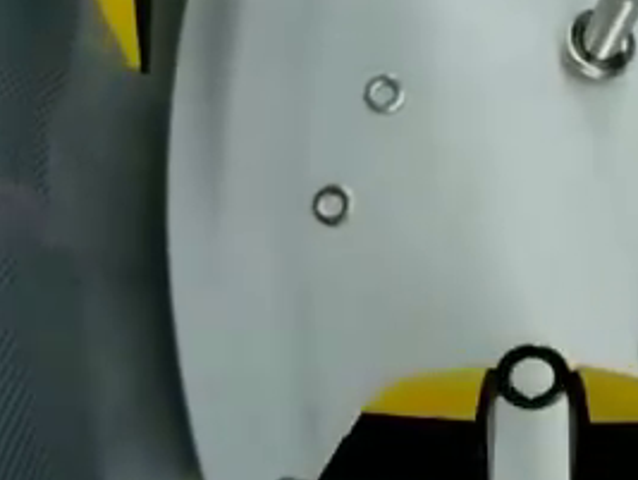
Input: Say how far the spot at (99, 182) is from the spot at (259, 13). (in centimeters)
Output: 13.0
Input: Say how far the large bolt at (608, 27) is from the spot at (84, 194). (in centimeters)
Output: 26.9
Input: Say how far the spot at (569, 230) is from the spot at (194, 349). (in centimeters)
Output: 19.4
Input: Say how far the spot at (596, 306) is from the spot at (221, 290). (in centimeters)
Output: 17.9
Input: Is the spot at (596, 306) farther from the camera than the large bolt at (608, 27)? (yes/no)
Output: yes
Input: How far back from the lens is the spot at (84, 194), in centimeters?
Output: 25.4
